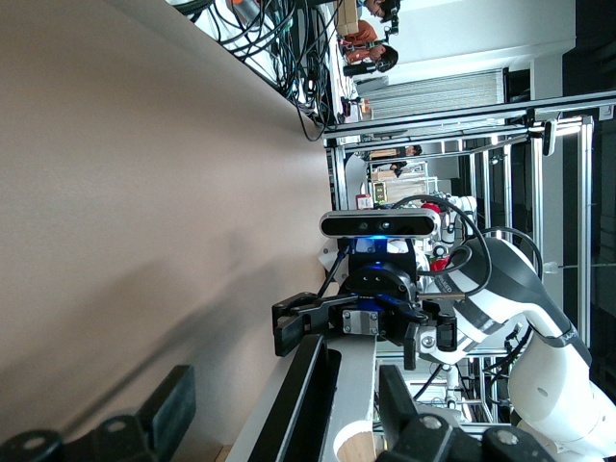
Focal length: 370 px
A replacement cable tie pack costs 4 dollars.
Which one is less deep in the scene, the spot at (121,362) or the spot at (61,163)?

the spot at (61,163)

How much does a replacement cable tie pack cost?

A replacement cable tie pack costs 4 dollars.

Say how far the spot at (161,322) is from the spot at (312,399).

7.6 in

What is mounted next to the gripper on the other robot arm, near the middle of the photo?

A silver camera bar with a black front is mounted next to that gripper.

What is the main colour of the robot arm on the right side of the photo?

The robot arm on the right is mostly white.

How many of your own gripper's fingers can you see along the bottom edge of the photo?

Two gripper fingers are visible along the bottom edge.

